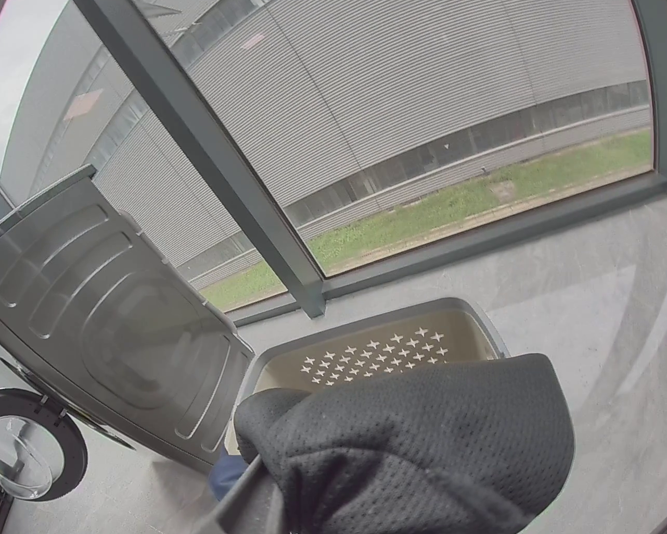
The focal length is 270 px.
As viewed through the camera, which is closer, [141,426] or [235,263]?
[141,426]

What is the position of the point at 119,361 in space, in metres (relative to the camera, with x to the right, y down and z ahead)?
(-0.425, 0.182, 0.422)

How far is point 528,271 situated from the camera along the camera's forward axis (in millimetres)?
730

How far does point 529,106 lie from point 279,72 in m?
0.74

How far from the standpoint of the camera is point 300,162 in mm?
849

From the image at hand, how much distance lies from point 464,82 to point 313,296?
0.85m

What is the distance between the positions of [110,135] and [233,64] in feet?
1.82

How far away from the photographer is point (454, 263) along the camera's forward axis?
910 millimetres

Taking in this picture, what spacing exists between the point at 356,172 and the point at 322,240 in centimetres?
28.7

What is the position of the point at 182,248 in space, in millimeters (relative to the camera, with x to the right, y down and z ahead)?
(-659, -91, 1086)

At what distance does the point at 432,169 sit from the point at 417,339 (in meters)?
0.61

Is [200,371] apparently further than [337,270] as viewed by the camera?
No

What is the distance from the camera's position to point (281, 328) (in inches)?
42.97

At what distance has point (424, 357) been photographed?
1.420ft

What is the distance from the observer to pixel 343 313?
3.201 ft

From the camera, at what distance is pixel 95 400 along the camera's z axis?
0.35 metres

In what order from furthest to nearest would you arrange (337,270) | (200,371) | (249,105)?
(337,270) > (249,105) > (200,371)

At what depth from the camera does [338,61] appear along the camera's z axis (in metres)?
0.66

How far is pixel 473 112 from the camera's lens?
69.8cm

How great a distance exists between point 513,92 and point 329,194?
65.5cm

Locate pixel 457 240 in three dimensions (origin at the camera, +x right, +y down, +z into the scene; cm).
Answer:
(43.3, -9.7, 91.6)

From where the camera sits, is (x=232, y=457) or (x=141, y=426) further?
(x=141, y=426)

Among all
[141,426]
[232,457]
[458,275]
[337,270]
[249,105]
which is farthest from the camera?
[337,270]
